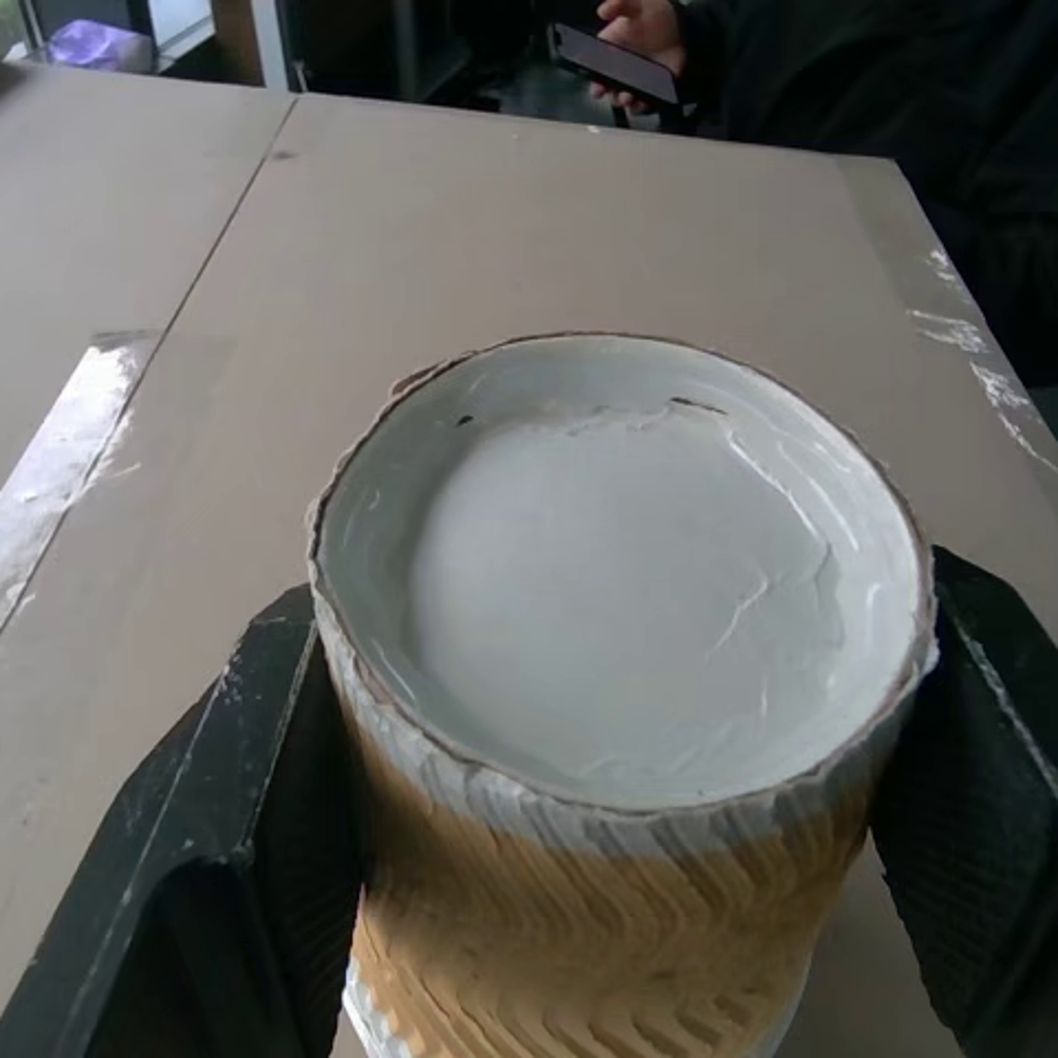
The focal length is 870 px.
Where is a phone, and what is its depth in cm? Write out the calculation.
Pixel: (613, 60)
Endpoints: (551, 40), (675, 92)
Size in pixels = √((675 − 551)² + (92 − 40)²) = 134 px
Actual size ≈ 14.1 cm
Depth = focal length × actual size ÷ size in pixels = 870 × 14.1 ÷ 134 = 91.5 cm
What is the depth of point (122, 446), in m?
0.321
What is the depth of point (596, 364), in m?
0.087
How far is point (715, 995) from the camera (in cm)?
7.6
